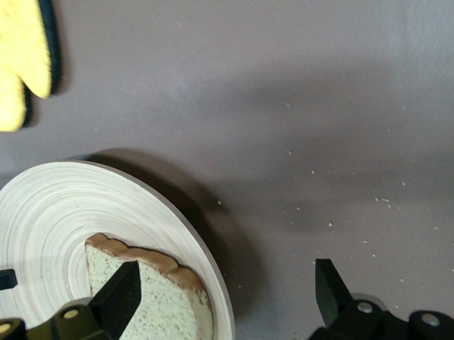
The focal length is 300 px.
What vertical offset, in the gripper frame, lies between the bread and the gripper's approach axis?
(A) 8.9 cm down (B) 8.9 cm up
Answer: A
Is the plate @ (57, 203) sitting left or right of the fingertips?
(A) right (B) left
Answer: B
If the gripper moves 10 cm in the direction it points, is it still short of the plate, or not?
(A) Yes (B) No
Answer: A
